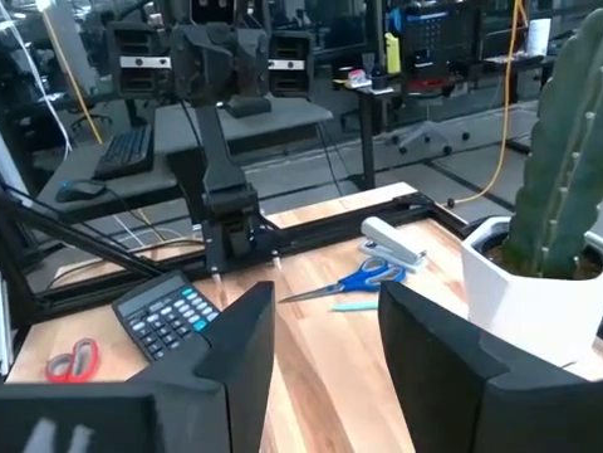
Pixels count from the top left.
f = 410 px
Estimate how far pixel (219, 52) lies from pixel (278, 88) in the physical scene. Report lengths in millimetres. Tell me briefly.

Approximately 70 mm.

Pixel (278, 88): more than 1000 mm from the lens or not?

No

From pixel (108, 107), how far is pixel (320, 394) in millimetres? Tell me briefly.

Around 3566 mm.

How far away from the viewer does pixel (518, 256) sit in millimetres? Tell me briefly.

Its depth is about 415 mm.

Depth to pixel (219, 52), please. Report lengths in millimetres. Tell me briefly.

347 mm.

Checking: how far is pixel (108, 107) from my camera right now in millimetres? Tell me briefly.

The camera is 3387 mm from pixel (108, 107).

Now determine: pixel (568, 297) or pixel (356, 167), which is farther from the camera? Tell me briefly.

Pixel (356, 167) is the farther one.

